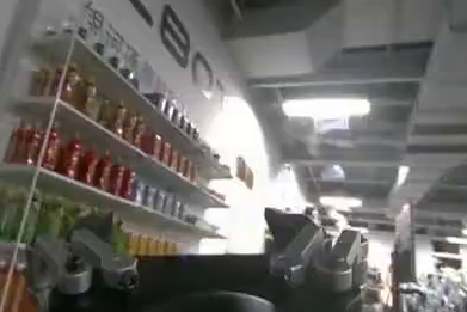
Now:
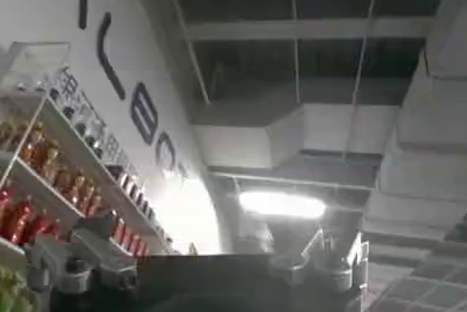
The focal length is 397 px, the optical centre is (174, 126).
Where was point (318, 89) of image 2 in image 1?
out of view
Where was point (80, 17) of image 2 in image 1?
out of view
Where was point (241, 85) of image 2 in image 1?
out of view
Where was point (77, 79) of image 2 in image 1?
[102, 13]
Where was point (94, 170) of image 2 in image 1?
[134, 100]
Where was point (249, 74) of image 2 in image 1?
out of view
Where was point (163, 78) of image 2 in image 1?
out of view
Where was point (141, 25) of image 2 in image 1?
out of view
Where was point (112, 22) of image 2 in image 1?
out of view
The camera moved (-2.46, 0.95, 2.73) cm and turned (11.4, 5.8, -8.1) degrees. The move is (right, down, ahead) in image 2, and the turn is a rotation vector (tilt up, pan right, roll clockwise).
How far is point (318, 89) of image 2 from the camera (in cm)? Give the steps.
Match in image 1: out of view, so can't triangulate
Estimated depth ≈ 536.0 cm
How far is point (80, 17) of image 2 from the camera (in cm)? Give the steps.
Match in image 1: out of view, so can't triangulate
Estimated depth ≈ 280.3 cm
